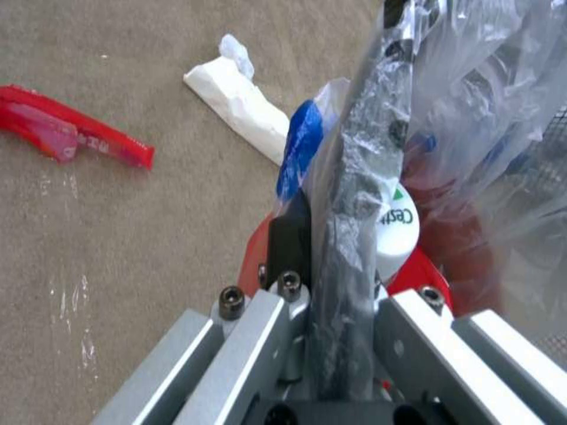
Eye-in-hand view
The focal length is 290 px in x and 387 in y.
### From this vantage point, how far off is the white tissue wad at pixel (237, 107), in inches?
23.3 in.

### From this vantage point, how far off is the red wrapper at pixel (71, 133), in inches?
15.9 in.

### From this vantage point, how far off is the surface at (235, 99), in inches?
23.3 in.

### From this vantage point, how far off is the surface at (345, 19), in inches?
43.7 in.

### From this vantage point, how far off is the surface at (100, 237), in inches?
16.4 in.

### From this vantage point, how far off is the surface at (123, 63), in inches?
20.6 in.

